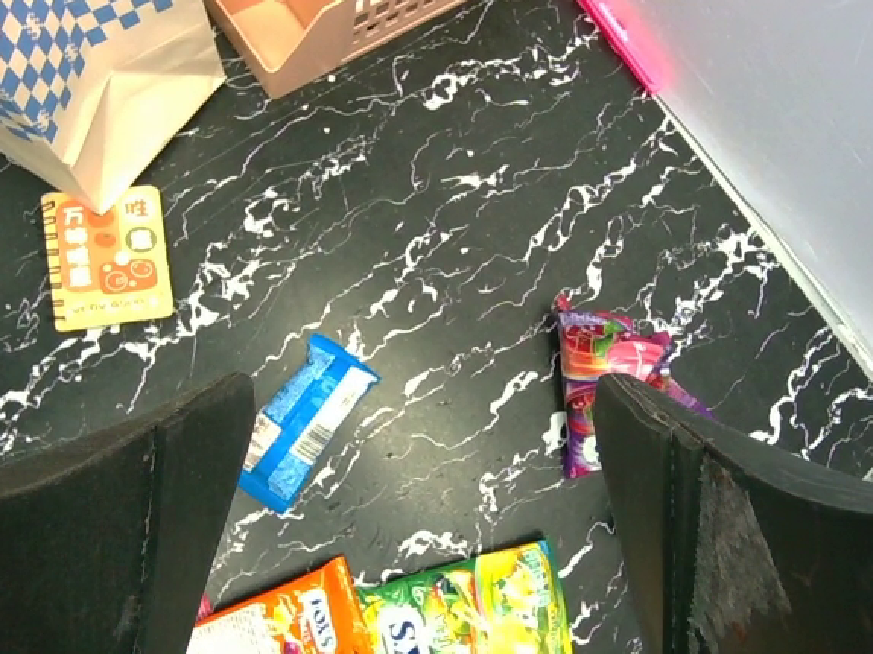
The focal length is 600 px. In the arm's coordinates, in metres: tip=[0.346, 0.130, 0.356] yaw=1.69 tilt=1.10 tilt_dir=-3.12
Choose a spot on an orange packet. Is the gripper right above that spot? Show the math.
Orange packet: pixel (306, 625)
Going straight down, the gripper lands at: (347, 426)
Error right in the picture ≈ -0.025 m
Error up in the picture ≈ -0.141 m
Picture right, in the arm's axes = (cos(yaw), sin(yaw)) = (cos(1.69), sin(1.69)) = (-0.119, 0.993)
Picture up, in the arm's axes = (-sin(yaw), cos(yaw)) = (-0.993, -0.119)
Move = error right · picture right + error up · picture up = -0.025 · (-0.119, 0.993) + (-0.141) · (-0.993, -0.119) = (0.143, -0.008) m
New position = tip + move = (0.346, 0.130) + (0.143, -0.008) = (0.489, 0.122) m
Distance to move = √(0.143² + (-0.008)²) = 0.143 m
Lined up (within 0.02 m)? 0.143 ≥ 0.02, so no
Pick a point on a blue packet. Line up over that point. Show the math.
Blue packet: pixel (295, 425)
Going straight down, the gripper lands at: (347, 426)
Error right in the picture ≈ -0.039 m
Error up in the picture ≈ 0.000 m
Picture right, in the arm's axes = (cos(yaw), sin(yaw)) = (cos(1.69), sin(1.69)) = (-0.119, 0.993)
Picture up, in the arm's axes = (-sin(yaw), cos(yaw)) = (-0.993, -0.119)
Move = error right · picture right + error up · picture up = -0.039 · (-0.119, 0.993) + 0.000 · (-0.993, -0.119) = (0.005, -0.039) m
New position = tip + move = (0.346, 0.130) + (0.005, -0.039) = (0.351, 0.091) m
Distance to move = √(0.005² + (-0.039)²) = 0.039 m
Already lined up (within 0.02 m)? 0.039 ≥ 0.02, so no
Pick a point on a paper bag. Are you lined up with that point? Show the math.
Paper bag: pixel (96, 60)
Going straight down, the gripper lands at: (347, 426)
Error right in the picture ≈ -0.169 m
Error up in the picture ≈ 0.218 m
Picture right, in the arm's axes = (cos(yaw), sin(yaw)) = (cos(1.69), sin(1.69)) = (-0.119, 0.993)
Picture up, in the arm's axes = (-sin(yaw), cos(yaw)) = (-0.993, -0.119)
Move = error right · picture right + error up · picture up = -0.169 · (-0.119, 0.993) + 0.218 · (-0.993, -0.119) = (-0.196, -0.194) m
New position = tip + move = (0.346, 0.130) + (-0.196, -0.194) = (0.150, -0.064) m
Distance to move = √((-0.196)² + (-0.194)²) = 0.276 m
Lined up (within 0.02 m)? 0.276 ≥ 0.02, so no
